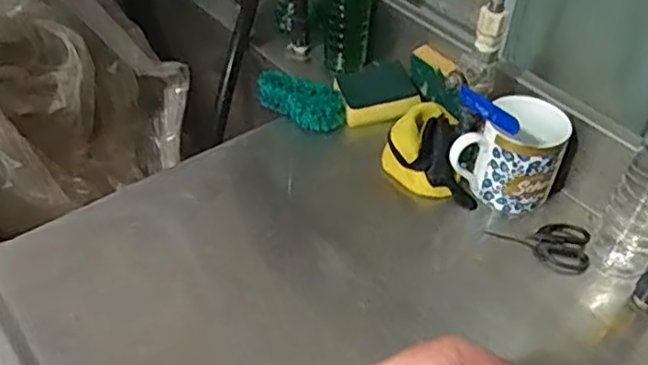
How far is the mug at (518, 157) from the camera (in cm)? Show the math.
Edges: (562, 110), (476, 198)
Real size: about 13.5 cm
Apparent size = sqrt((562 - 476)^2 + (198 - 110)^2) = 123 px
Focal length: about 660 px
Distance = focal length * real size / apparent size = 660 * 13.5 / 123 = 72.4 cm
